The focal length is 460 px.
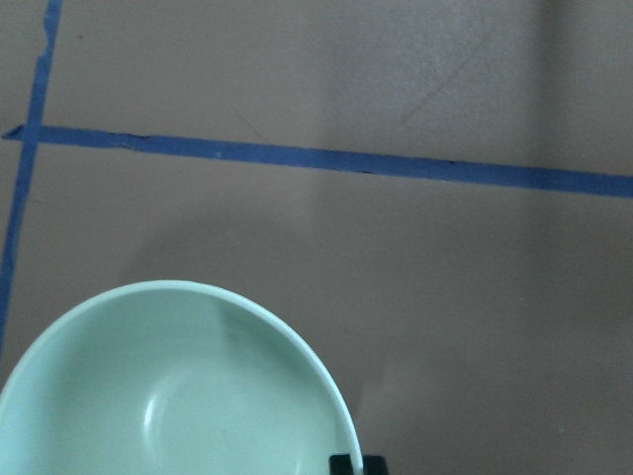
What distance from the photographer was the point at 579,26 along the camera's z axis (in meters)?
0.216

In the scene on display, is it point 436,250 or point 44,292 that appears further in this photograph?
point 44,292

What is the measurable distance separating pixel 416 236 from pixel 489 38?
0.103m

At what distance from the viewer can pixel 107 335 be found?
0.606ft

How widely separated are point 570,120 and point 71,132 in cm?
25.8

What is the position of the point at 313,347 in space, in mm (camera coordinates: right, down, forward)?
(-2, 55, 223)

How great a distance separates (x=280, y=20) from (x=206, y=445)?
8.32 inches

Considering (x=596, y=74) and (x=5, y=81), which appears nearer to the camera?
(x=596, y=74)

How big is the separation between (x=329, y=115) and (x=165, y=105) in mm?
90

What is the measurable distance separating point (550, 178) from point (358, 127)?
9.3 cm

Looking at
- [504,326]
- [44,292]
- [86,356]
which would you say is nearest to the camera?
[86,356]

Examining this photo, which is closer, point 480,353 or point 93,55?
point 480,353

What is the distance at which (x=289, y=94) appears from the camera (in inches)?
9.29

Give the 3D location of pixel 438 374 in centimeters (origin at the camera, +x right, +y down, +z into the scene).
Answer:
(5.6, 6.5, 21.3)

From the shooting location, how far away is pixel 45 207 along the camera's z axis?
25.3 centimetres

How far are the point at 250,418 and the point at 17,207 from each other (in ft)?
0.581

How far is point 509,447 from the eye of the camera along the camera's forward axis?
0.206m

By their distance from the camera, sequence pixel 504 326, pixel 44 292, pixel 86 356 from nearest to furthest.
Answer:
pixel 86 356 → pixel 504 326 → pixel 44 292

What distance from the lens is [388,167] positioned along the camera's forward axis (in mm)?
225

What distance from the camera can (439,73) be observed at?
0.736ft

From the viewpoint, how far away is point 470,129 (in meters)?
0.220

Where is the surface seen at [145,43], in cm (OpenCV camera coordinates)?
(-9.5, -10.6, 25.1)

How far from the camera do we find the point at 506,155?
0.709 ft
